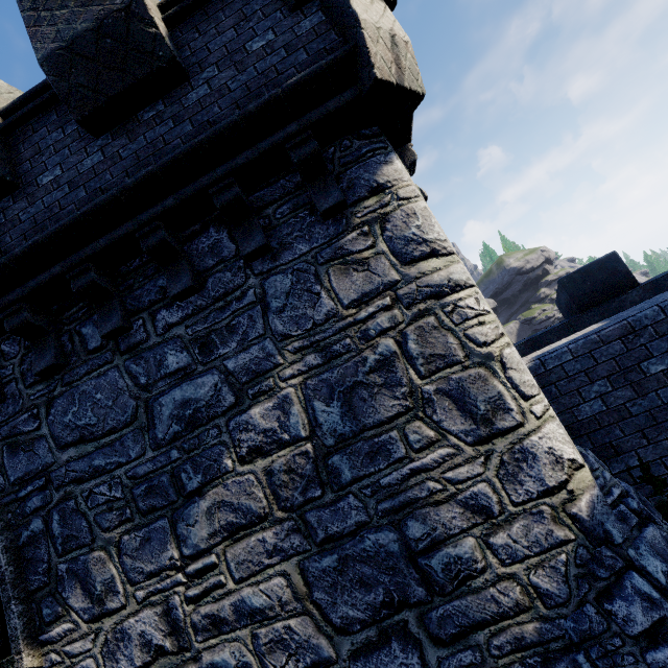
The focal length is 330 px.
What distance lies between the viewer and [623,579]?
114 inches

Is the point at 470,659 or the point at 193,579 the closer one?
the point at 470,659

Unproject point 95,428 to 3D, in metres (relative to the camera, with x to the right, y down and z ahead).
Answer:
(-2.90, 1.15, 4.06)

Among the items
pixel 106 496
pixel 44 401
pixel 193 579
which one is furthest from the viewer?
pixel 44 401

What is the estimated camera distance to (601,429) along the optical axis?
4367mm

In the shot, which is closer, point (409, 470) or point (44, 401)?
point (409, 470)

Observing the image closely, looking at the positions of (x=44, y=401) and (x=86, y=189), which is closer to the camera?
(x=86, y=189)

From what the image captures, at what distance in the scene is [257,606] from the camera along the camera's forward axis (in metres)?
3.46

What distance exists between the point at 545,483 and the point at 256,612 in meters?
3.17

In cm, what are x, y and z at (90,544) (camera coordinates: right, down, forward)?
(-283, 244, 388)

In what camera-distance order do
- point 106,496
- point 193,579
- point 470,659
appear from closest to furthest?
point 470,659
point 193,579
point 106,496

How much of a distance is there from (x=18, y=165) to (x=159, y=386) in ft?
10.9

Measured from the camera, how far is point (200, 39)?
3.92 meters

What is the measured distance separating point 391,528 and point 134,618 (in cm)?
304

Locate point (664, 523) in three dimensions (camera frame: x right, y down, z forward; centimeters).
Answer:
(325, 186, 329)

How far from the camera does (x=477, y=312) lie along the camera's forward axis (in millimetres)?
3508

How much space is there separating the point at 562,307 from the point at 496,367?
7307 mm

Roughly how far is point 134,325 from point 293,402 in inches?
89.2

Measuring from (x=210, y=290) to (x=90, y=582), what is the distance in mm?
3613

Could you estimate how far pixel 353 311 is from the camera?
12.1ft

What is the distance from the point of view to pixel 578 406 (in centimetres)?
446

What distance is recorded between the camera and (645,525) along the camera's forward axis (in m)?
3.13

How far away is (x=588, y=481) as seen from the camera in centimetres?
317
